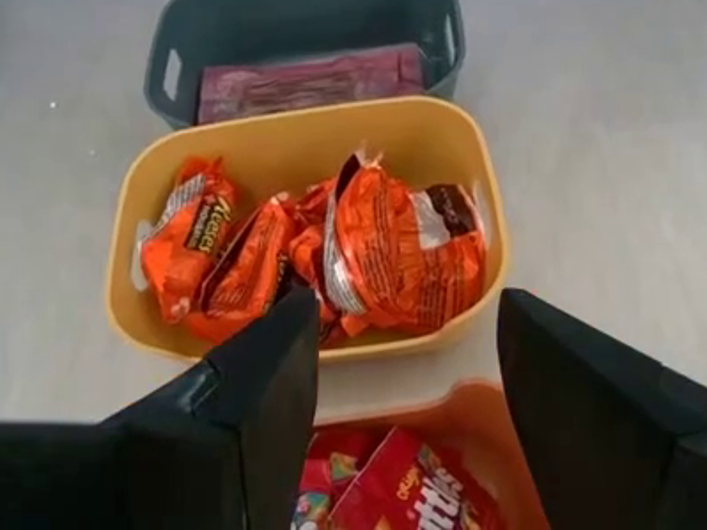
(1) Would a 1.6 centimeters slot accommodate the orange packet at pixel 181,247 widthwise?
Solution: No
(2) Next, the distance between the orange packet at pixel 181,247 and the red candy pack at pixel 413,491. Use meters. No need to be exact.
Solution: 0.13 meters
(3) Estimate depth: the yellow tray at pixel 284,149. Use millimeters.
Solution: 268 millimeters
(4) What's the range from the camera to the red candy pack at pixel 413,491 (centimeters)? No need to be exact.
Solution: 18 centimeters
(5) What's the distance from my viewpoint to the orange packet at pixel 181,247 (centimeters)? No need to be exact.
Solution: 24 centimeters
